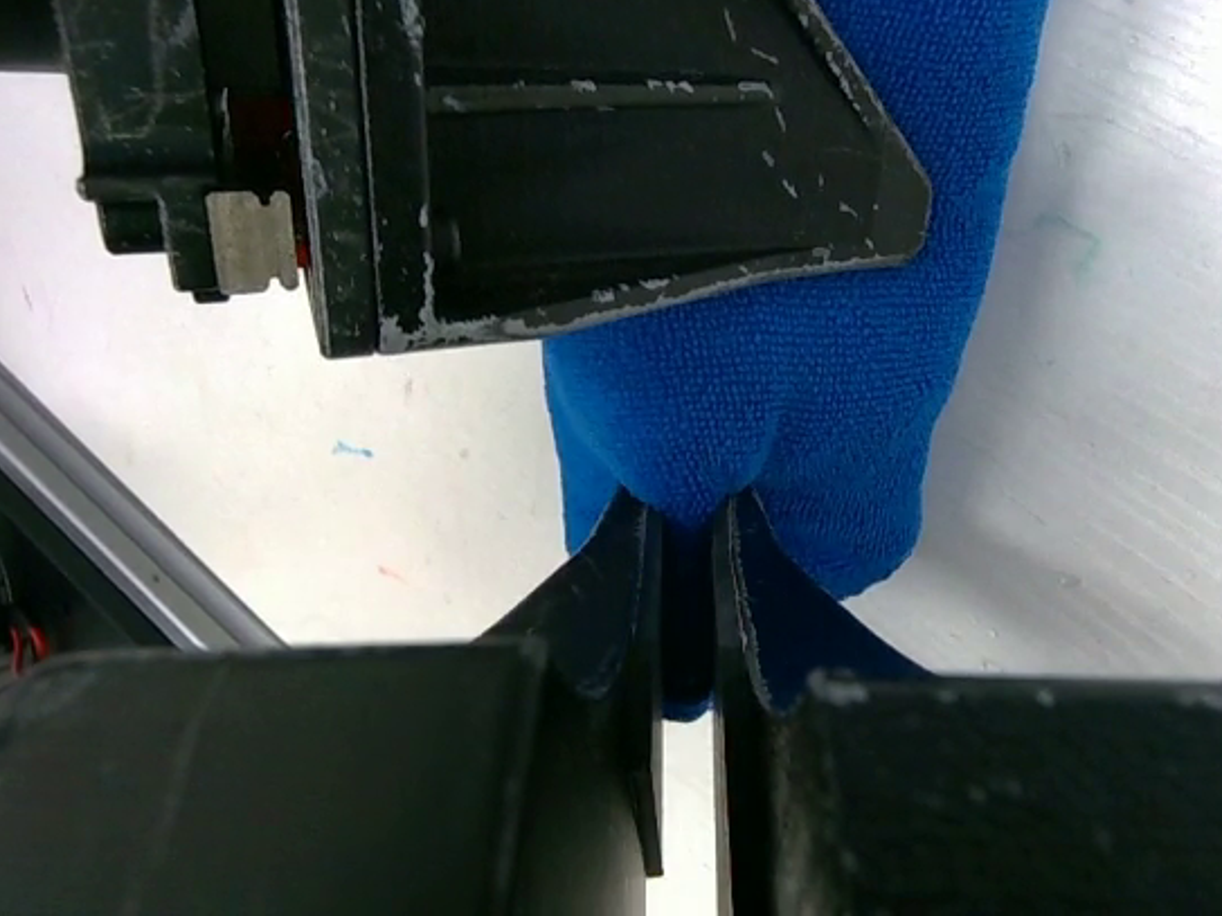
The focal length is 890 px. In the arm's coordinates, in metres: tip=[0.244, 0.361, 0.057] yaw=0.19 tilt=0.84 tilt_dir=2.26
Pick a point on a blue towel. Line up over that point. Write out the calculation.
Blue towel: at (964, 106)
Where the gripper would land: (793, 442)
Offset right in the picture: about 0.040 m
Offset up in the picture: about 0.061 m
Picture right, in the arm's axes = (cos(yaw), sin(yaw)) = (cos(0.19), sin(0.19)) = (0.982, 0.189)
Picture up, in the arm's axes = (-sin(yaw), cos(yaw)) = (-0.189, 0.982)
Move = offset right * picture right + offset up * picture up = 0.040 * (0.982, 0.189) + 0.061 * (-0.189, 0.982) = (0.028, 0.067) m
Target = tip + move = (0.244, 0.361) + (0.028, 0.067) = (0.272, 0.428) m
Distance to move = sqrt(0.028^2 + 0.067^2) = 0.073 m
Lined up before the move (within 0.02 m)? 0.073 >= 0.02, so no
